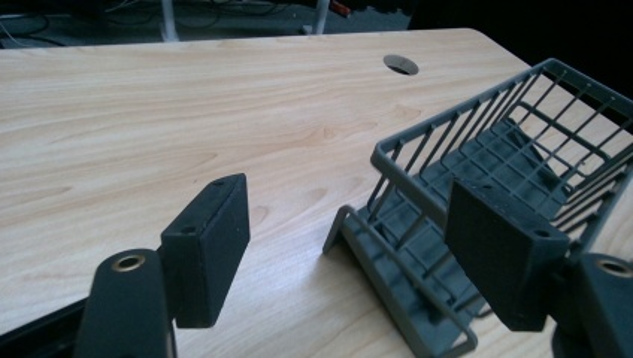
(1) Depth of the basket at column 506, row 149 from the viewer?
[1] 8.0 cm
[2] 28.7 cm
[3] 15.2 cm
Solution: 2
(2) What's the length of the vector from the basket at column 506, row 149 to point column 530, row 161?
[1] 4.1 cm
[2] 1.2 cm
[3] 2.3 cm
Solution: 3
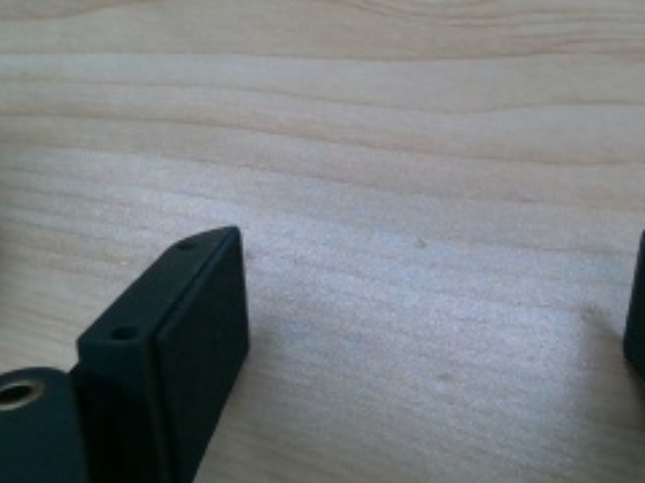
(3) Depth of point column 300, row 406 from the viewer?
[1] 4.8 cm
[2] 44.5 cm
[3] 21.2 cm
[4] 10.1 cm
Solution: 4
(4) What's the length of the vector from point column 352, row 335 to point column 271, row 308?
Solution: 1.6 cm
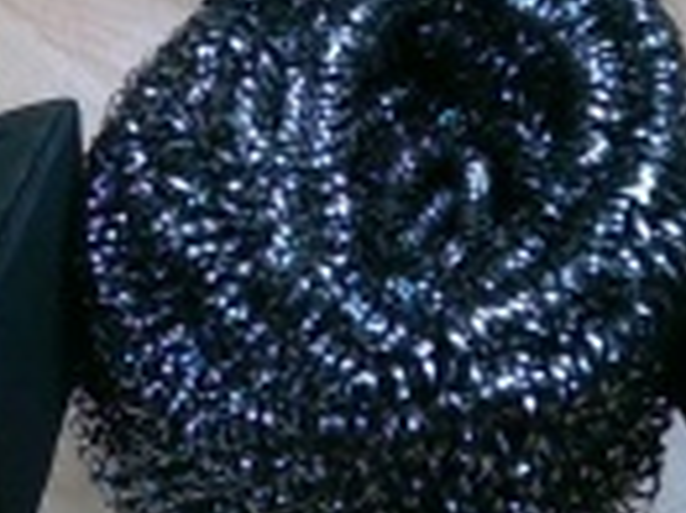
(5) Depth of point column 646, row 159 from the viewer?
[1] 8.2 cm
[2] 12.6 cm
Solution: 1
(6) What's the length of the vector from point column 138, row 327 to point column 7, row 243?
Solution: 1.1 cm
